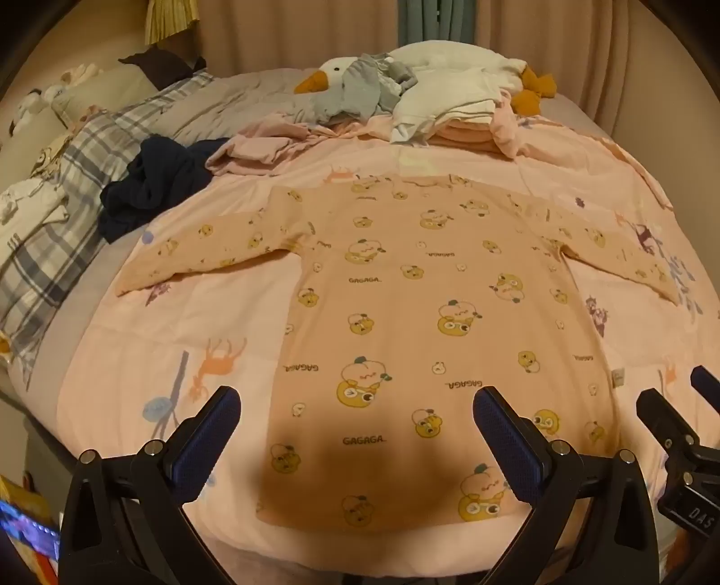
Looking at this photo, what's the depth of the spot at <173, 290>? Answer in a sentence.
In this image, the depth of the spot at <173, 290> is roughly 31.4 centimeters.
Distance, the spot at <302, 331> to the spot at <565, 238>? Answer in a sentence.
In the real scene, the spot at <302, 331> and the spot at <565, 238> are separated by 39.5 centimeters, point to point.
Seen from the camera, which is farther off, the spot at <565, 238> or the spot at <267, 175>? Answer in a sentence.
As for the spot at <565, 238> and the spot at <267, 175>, the farther away is the spot at <267, 175>.
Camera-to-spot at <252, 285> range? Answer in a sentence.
From where the picture was taken, the spot at <252, 285> is about 30.9 centimeters away.
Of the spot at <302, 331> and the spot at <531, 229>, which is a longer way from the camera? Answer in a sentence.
As for the spot at <302, 331> and the spot at <531, 229>, the farther away is the spot at <531, 229>.
